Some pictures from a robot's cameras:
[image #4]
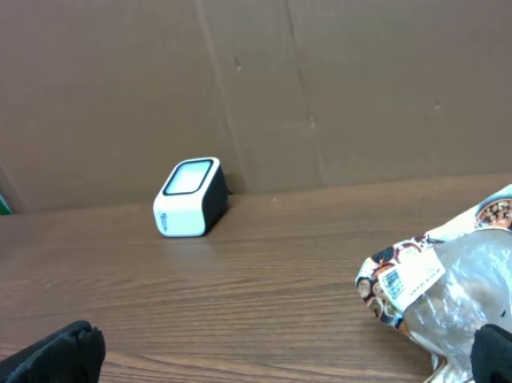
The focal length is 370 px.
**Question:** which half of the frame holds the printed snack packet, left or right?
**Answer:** right

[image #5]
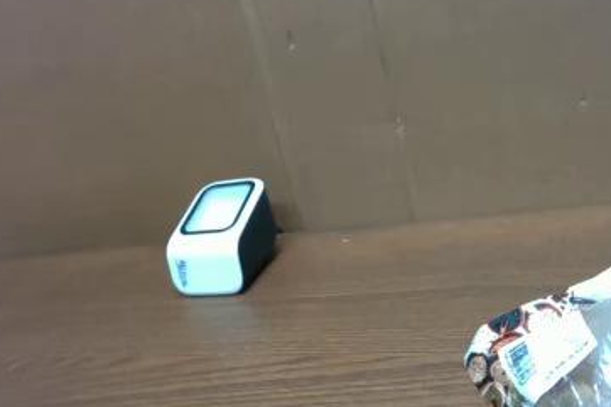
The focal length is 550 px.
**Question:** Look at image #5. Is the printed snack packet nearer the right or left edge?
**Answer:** right

